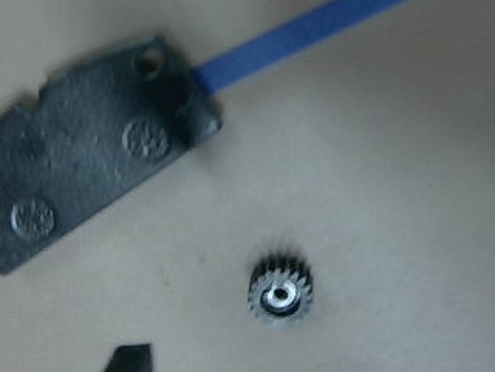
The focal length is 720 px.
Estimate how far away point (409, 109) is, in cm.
23.4
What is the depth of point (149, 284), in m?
0.251
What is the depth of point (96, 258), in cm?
24.8
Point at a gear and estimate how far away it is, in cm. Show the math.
Pixel: (280, 285)
Edges: (249, 289), (311, 289)
Apparent span = 311 − 249 = 62 px
Actual span ≈ 2.1 cm
Distance = focal length × actual span ÷ apparent span = 720 × 2.1 ÷ 62 = 24.4 cm
